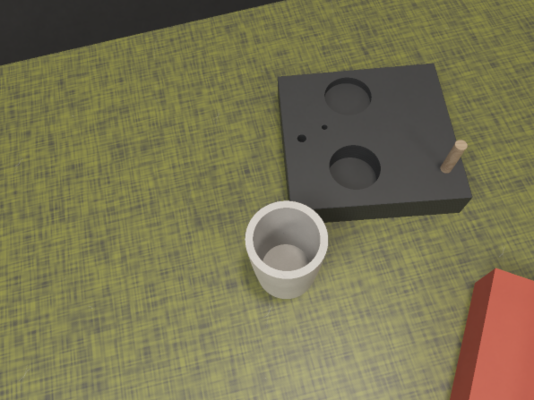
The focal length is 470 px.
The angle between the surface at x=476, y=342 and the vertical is 1 deg.
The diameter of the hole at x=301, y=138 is 7 mm.
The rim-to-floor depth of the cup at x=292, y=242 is 63 mm.
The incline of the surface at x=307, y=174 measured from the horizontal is 0 deg.
